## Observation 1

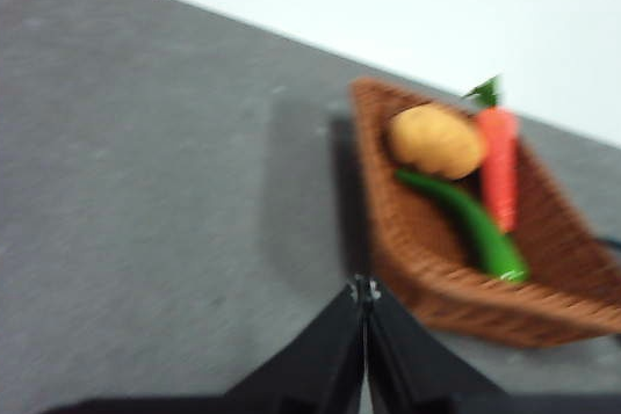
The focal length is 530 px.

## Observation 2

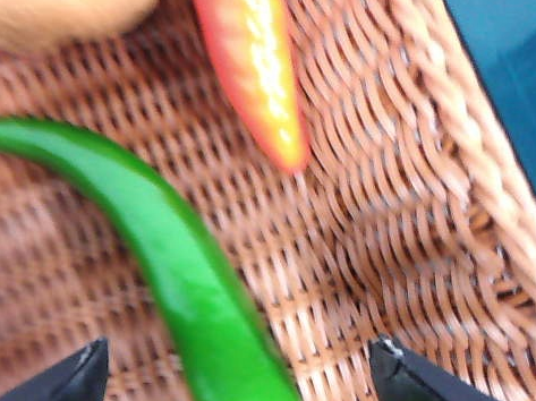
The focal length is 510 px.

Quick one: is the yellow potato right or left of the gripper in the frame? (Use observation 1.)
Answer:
right
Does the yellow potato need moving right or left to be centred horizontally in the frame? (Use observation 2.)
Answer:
right
